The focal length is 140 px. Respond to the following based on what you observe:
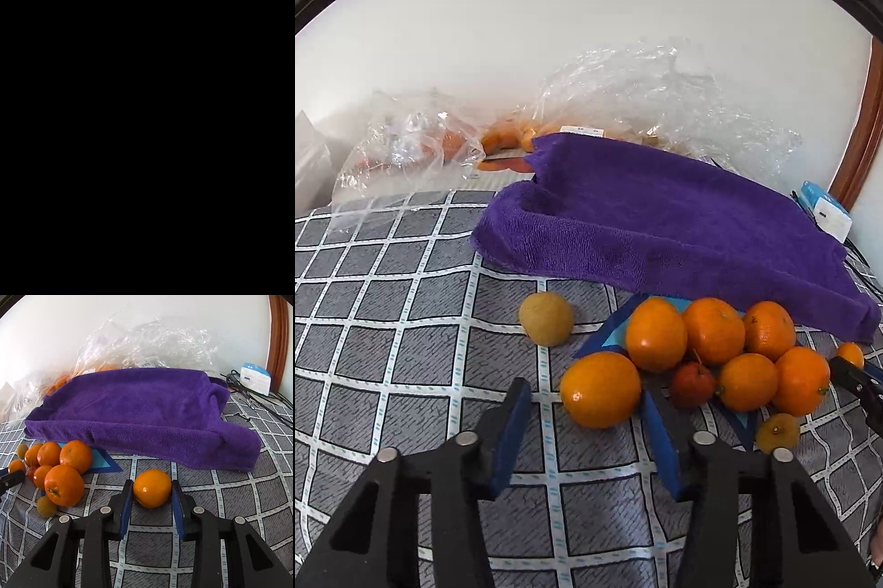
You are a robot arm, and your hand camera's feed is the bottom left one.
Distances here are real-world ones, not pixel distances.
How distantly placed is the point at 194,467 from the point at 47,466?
166 mm

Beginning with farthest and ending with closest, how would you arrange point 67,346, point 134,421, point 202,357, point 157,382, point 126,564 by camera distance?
point 67,346 > point 202,357 > point 157,382 > point 134,421 > point 126,564

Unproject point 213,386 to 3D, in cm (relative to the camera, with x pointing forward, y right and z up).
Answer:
(17.5, 9.7, 8.2)

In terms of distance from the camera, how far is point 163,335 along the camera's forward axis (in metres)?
0.299

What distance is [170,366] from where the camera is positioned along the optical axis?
296mm

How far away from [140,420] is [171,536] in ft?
0.488

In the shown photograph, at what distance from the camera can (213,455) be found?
0.123m

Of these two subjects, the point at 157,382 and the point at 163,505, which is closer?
the point at 163,505

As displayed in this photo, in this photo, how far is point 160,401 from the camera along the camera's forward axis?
0.224 m

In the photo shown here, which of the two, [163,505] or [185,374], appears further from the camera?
[185,374]

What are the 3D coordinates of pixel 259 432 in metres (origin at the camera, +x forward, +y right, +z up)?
(0.146, 0.156, 0.015)

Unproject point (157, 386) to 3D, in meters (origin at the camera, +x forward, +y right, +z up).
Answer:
(0.271, 0.022, 0.115)

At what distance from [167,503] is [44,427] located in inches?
7.93

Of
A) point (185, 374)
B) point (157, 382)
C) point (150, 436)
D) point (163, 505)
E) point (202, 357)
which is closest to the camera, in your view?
point (163, 505)

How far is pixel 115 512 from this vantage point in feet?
0.235

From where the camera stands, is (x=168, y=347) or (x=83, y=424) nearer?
(x=83, y=424)

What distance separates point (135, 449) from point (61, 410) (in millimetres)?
213

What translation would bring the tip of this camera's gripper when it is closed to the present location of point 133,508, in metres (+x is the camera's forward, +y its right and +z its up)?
(-0.014, -0.018, -0.016)

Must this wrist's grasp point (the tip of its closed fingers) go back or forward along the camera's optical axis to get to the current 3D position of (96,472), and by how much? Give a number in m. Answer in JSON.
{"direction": "forward", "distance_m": 0.019}

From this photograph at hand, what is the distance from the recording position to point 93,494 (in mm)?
126

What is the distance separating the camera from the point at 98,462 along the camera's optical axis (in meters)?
0.156

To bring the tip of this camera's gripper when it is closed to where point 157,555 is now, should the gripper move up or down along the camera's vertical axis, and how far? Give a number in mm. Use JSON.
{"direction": "down", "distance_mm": 46}

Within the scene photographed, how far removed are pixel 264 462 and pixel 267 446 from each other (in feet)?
0.081

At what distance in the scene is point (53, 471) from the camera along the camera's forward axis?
10.7 cm

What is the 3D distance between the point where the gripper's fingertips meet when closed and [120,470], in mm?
40

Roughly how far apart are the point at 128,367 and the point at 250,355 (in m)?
0.430

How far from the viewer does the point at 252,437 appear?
0.111 meters
